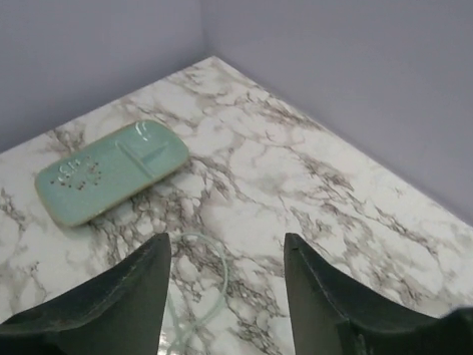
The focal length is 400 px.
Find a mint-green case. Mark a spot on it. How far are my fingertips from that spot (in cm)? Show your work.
Where the fingertips would meet: pixel (226, 243), depth ≈ 14.9 cm
Mint-green case: pixel (89, 182), depth ≈ 59.6 cm
Forward = object depth − fingertip depth = 59.6 − 14.9 = 44.7 cm
Right of the fingertips ≈ -22.6 cm
Down from the fingertips ≈ -3.4 cm
Distance = √(forward² + right² + down²) = √(44.7² + (-22.6)² + (-3.4)²) = 50.2 cm
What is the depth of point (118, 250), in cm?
52.7
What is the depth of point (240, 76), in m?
0.786
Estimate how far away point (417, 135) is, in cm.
55.2
